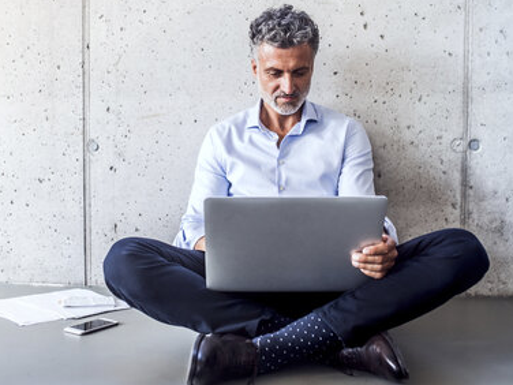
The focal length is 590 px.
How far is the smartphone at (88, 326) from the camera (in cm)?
214.3
